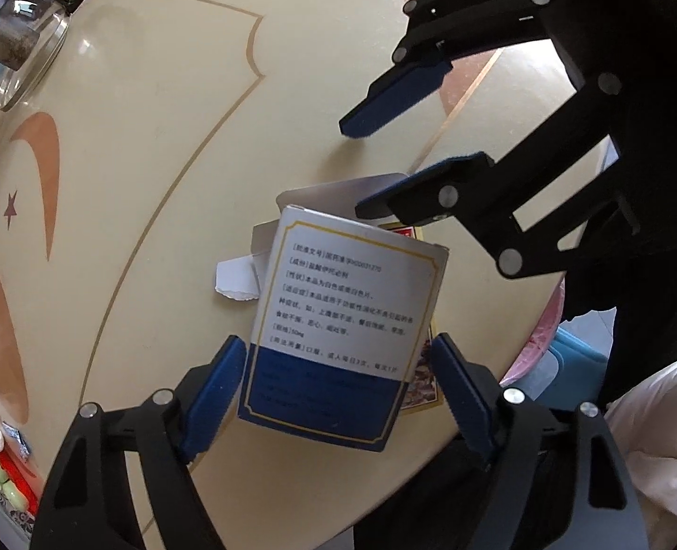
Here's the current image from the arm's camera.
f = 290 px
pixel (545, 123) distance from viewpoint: 5.1 cm
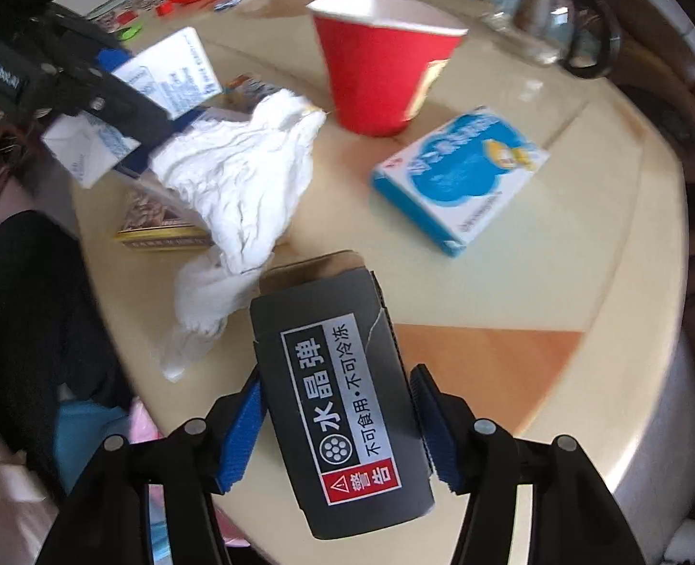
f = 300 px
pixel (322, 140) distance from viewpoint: 17.6 cm
